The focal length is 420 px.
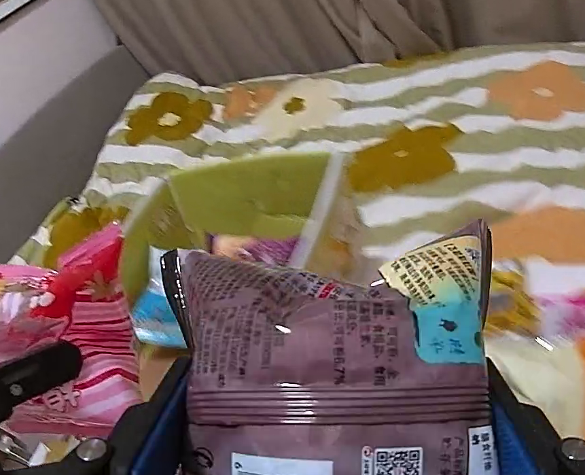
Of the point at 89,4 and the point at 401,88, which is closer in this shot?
the point at 401,88

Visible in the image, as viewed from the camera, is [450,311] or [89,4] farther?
[89,4]

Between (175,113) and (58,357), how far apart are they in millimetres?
1208

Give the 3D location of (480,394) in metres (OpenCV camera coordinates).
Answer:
(0.044, 0.037, 0.087)

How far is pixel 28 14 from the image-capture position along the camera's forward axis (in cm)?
117.7

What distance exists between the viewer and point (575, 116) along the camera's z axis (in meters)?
0.68

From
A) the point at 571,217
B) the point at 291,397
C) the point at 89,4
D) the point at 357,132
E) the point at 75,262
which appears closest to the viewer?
the point at 291,397

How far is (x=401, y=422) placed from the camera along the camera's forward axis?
0.275 ft

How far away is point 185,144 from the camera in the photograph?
3.798ft

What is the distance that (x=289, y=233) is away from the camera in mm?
464

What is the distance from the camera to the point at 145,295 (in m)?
0.43

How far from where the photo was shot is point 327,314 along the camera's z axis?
10.0 centimetres

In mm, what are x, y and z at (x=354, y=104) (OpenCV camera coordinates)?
(157, -349, 1048)

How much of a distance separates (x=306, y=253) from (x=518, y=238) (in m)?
0.41

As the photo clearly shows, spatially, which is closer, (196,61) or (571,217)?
(571,217)

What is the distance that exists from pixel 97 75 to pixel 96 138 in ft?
0.89

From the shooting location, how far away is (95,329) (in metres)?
0.18

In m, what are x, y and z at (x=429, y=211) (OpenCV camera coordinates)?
(0.224, -0.044, 0.666)

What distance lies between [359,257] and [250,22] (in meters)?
1.23

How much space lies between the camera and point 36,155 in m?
1.15

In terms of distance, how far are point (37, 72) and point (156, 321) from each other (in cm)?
132.6

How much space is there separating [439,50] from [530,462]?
50.58 inches

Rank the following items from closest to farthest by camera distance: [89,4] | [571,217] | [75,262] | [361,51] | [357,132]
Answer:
[75,262] < [571,217] < [357,132] < [361,51] < [89,4]
